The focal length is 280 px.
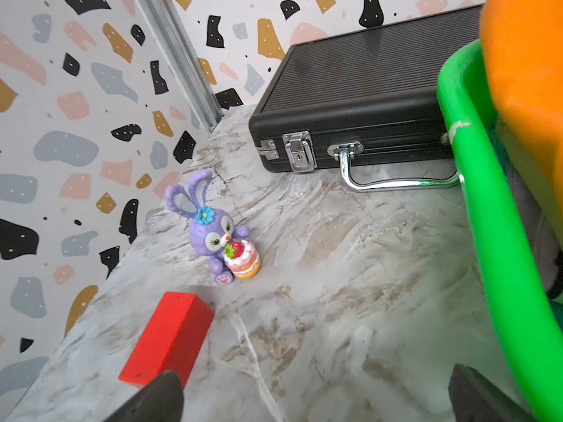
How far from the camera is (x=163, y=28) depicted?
0.432 metres

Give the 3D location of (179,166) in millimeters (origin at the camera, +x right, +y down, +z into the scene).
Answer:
(-156, -65, 465)

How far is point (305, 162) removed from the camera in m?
0.284

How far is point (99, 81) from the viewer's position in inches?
14.68

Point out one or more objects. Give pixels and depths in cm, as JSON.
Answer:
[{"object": "flat black case", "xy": [354, 95], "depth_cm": 25.1}, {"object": "red block", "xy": [170, 341], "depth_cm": 18.7}, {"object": "purple bunny toy", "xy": [216, 233], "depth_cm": 21.8}]

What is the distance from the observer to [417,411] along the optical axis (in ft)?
0.452

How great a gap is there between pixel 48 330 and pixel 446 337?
0.373m

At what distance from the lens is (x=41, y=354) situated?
309 millimetres

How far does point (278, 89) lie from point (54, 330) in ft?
1.086

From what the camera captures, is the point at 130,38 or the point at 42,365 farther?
the point at 130,38

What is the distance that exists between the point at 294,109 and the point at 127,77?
0.263 metres

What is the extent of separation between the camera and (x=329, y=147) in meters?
0.266

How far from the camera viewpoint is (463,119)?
0.423 ft

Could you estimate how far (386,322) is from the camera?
17.4 cm

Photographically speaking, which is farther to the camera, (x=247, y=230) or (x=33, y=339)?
(x=33, y=339)

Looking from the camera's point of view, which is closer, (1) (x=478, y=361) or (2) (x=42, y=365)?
(1) (x=478, y=361)

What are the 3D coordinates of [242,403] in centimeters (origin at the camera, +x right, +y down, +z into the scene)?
(-2.3, 11.2, 17.4)

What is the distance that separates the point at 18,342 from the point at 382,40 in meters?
0.476
